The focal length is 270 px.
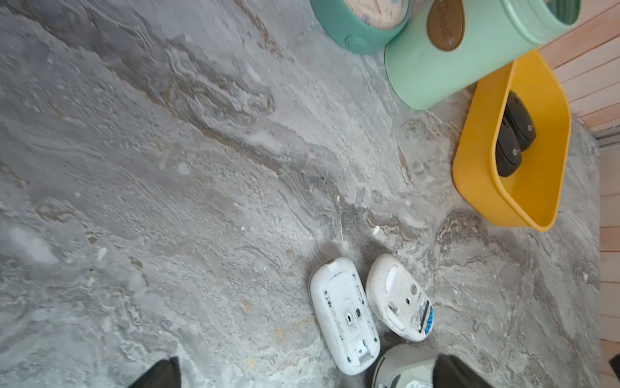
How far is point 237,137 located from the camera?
0.257 meters

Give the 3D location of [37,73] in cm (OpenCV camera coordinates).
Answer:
(-19.8, -8.1, 19.9)

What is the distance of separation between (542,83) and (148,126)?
0.549m

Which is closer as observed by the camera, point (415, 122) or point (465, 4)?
point (465, 4)

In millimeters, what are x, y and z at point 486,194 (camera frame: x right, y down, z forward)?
(225, 1, 347)

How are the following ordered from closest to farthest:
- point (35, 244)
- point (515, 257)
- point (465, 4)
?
point (35, 244) → point (465, 4) → point (515, 257)

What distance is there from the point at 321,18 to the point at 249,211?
0.718 feet

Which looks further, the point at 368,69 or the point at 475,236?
the point at 475,236

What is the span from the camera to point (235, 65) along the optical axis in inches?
10.52

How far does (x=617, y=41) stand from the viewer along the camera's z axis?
48.3 cm

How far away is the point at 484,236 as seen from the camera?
0.405 metres

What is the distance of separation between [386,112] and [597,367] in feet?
2.136

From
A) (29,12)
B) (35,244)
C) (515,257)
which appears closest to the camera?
(35,244)

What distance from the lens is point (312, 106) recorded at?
0.982ft

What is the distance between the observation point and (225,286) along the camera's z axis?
23.3cm

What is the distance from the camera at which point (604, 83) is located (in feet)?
1.814

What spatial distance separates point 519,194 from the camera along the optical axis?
433 mm

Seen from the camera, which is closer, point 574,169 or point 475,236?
point 475,236

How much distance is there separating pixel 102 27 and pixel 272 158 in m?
0.165

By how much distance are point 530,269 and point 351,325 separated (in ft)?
1.276

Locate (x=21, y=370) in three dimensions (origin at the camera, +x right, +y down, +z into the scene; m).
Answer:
(-0.192, 0.109, 0.168)

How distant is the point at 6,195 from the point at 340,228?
0.877 ft

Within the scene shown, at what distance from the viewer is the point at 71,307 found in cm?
18.5
